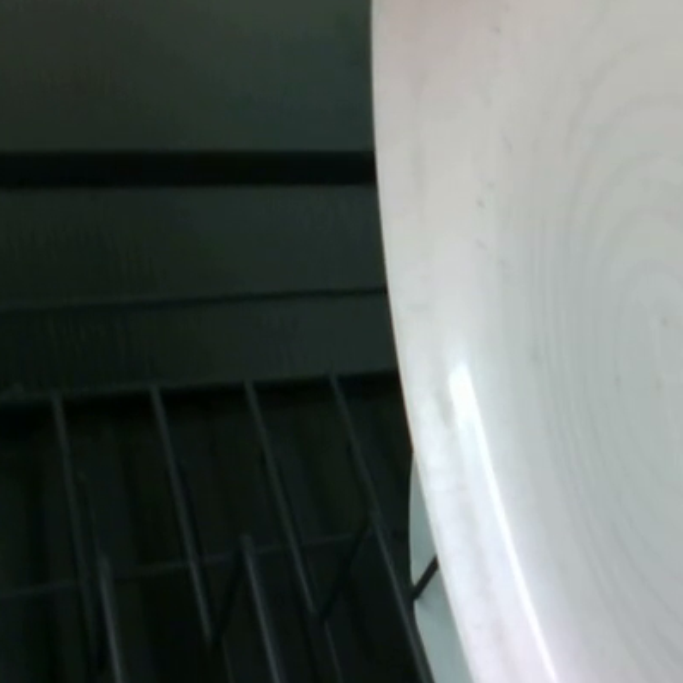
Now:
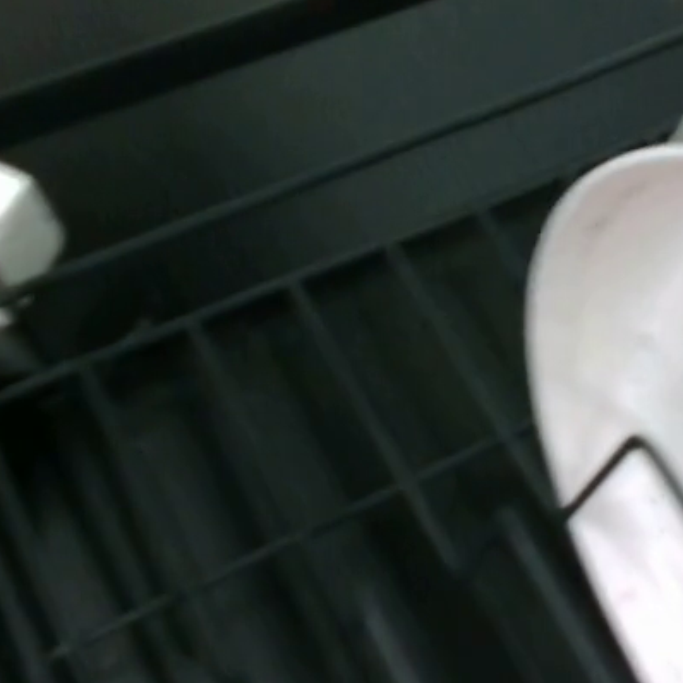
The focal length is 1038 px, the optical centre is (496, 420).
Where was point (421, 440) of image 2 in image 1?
[222, 540]
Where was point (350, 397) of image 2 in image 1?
[172, 493]
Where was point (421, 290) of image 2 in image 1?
[260, 425]
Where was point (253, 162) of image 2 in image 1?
[152, 301]
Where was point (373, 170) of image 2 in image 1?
[250, 330]
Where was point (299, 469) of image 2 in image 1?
[107, 539]
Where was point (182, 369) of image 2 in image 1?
[34, 439]
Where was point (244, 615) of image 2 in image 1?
[15, 648]
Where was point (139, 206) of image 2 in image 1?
[45, 311]
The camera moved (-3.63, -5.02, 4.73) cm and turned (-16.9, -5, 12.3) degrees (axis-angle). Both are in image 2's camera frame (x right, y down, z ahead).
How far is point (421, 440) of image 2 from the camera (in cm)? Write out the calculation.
Match in image 1: (222, 540)
Lens distortion: small
Corrected for the turn = (222, 540) rotated by (16.9, 5, -12.3) degrees = (315, 280)
Disparity in y = 280 - 440 = -160 px
Pixels from centre = 280 - 420 = -140 px
Depth = (focal length · move down - pixels from centre · move ahead) / disparity = (1038 · (-5.02) - (-140) · 4.73) / (-160) = (-5210.76 - (-662.2)) / (-160) = -4548.56 / (-160) = 28.4 cm
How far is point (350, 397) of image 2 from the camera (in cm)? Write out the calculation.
Match in image 1: (172, 493)
Lens distortion: small
Corrected for the turn = (172, 493) rotated by (16.9, 5, -12.3) degrees = (255, 245)
Disparity in y = 245 - 397 = -152 px
Pixels from centre = 245 - 420 = -175 px
Depth = (focal length · move down - pixels from centre · move ahead) / disparity = (1038 · (-5.02) - (-175) · 4.73) / (-152) = (-5210.76 - (-827.75)) / (-152) = -4383.01 / (-152) = 28.8 cm
